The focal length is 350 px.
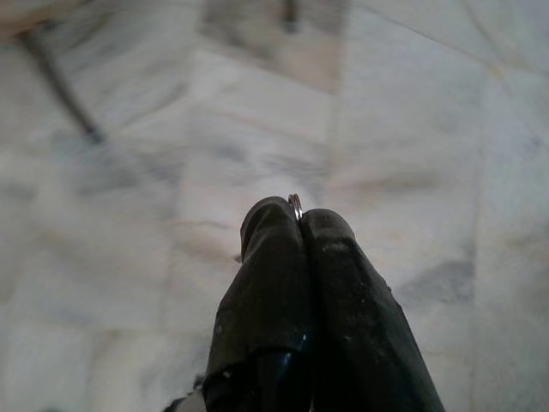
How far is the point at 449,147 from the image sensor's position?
76.2 cm

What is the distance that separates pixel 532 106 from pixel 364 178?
463 mm

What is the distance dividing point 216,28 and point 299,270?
2.754 ft

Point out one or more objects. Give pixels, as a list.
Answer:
- key ring (296, 203)

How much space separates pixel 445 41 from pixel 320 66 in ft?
1.020

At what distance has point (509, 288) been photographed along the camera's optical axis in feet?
2.352

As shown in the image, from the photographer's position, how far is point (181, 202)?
26.44 inches

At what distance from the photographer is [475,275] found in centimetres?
70.6

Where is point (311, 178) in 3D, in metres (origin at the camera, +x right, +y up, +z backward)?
(0.084, 0.047, -0.698)

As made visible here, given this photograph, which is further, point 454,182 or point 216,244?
point 454,182

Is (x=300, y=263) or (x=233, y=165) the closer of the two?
(x=300, y=263)

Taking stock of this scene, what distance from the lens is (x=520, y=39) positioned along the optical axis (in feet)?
2.680

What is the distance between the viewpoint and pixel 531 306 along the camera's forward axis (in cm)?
72.1

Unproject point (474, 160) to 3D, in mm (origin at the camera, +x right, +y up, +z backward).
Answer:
(462, 93, -764)

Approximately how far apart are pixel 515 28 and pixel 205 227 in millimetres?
875

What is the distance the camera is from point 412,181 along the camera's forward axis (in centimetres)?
73.5

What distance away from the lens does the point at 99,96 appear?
756 mm
